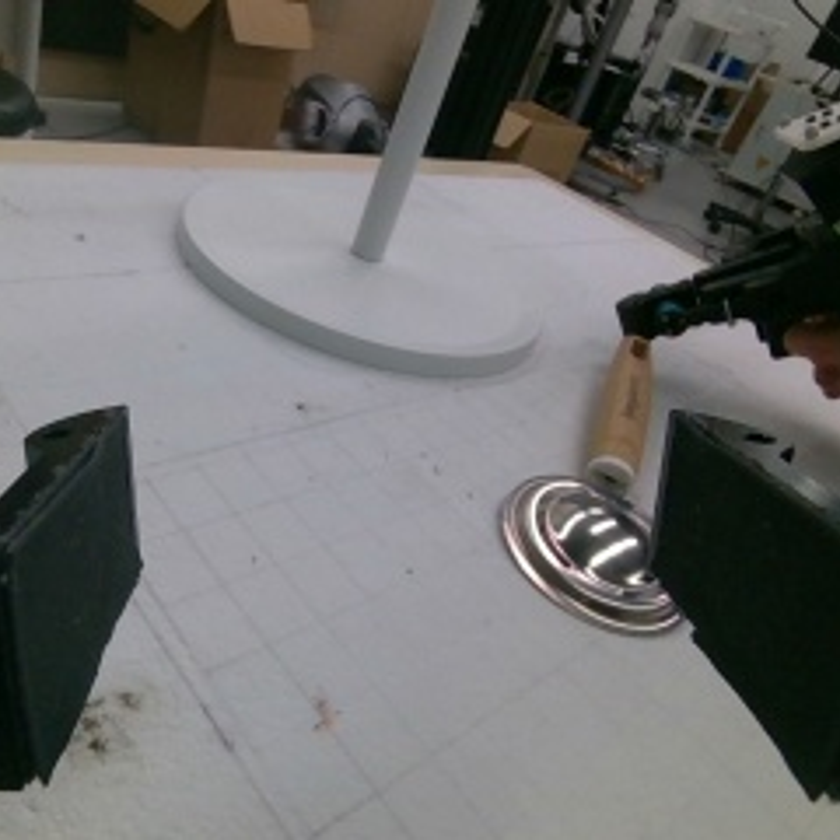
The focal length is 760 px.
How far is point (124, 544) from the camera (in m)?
0.094
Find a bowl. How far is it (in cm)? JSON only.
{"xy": [586, 540], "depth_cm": 28.9}
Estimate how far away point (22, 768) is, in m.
0.069
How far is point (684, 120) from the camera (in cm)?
420.1
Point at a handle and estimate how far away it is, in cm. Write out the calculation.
Pixel: (624, 407)
Opposite edges: (595, 406), (649, 420)
Span in pixels = √((649 − 595)² + (420 − 406)²) = 56 px
Physical span ≈ 2.5 cm
Depth = focal length × physical span / span in pixels = 760 × 2.5 / 56 = 33.9 cm
